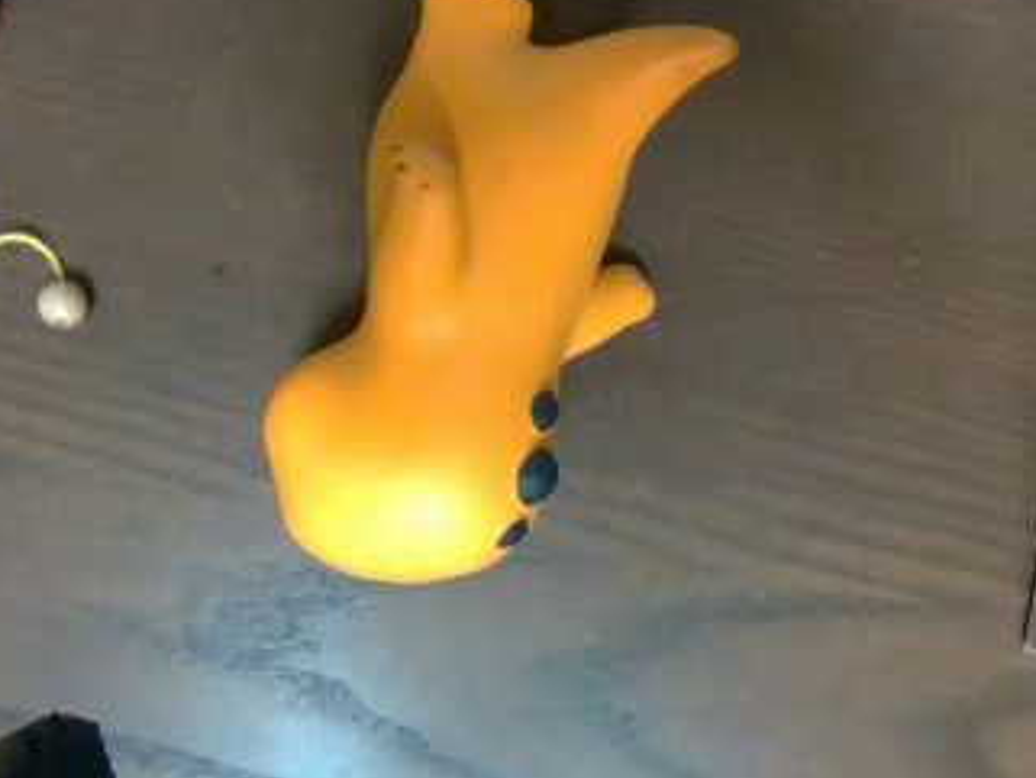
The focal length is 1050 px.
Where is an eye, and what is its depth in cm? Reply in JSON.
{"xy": [537, 469], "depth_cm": 23.5}
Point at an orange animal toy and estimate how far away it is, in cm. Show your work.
Location: (414, 408)
Edge pixels: (378, 580), (578, 44)
Apparent size = √((578 − 378)² + (580 − 44)²) = 572 px
Real size ≈ 12.9 cm
Distance = focal length × real size / apparent size = 1050 × 12.9 / 572 = 23.7 cm
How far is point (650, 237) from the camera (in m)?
0.295
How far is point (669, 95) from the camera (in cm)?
23.7
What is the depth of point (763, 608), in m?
0.304
